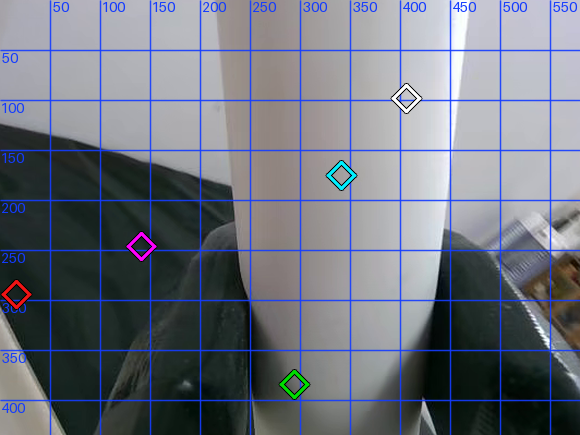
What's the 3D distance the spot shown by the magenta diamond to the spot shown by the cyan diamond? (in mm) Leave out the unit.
371
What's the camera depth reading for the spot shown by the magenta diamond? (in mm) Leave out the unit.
399
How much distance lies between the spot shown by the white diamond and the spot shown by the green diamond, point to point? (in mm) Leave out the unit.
45
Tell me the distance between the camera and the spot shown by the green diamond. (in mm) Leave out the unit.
67
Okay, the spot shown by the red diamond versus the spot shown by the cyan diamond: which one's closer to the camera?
spot shown by the cyan diamond
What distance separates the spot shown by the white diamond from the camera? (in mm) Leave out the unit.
57
